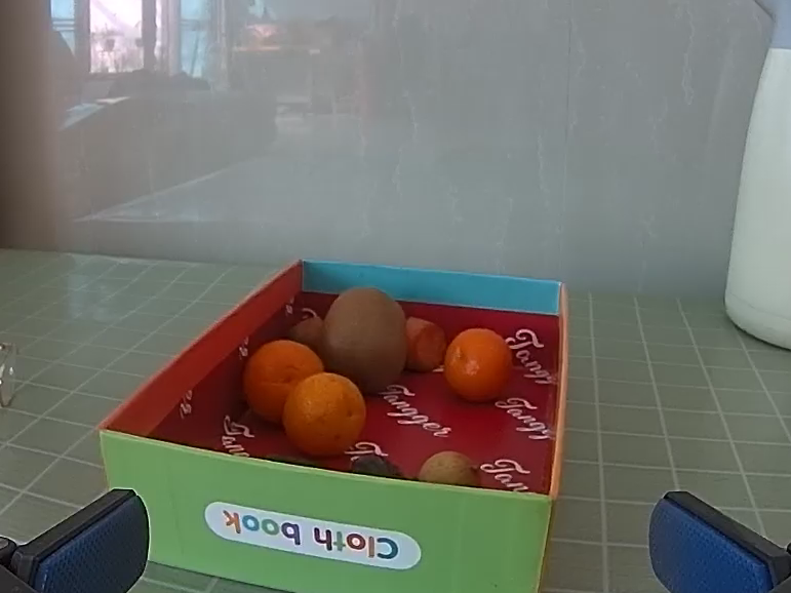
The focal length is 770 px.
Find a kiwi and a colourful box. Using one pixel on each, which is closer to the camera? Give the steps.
Kiwi: at (364, 328), depth: about 40.9 cm
Colourful box: at (330, 532), depth: about 25.1 cm
Comparison: 25.1 < 40.9
Closer: colourful box
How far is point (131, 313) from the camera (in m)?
0.541
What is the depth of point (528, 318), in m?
0.452
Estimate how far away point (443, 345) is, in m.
0.459
